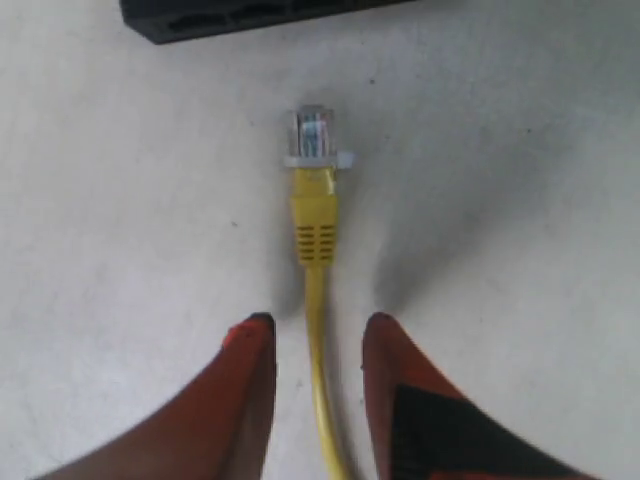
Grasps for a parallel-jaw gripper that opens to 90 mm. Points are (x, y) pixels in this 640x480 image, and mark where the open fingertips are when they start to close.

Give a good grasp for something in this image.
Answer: [[252, 216], [377, 209]]

